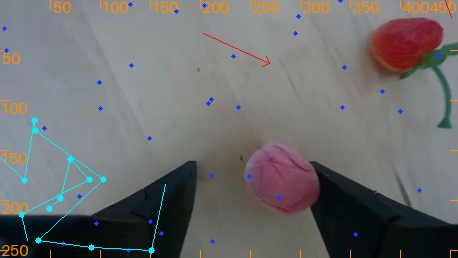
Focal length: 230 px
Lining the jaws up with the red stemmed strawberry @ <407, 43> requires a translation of 70 millimetres right and 57 millimetres up.
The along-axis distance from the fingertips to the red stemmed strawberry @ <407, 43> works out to 15 millimetres.
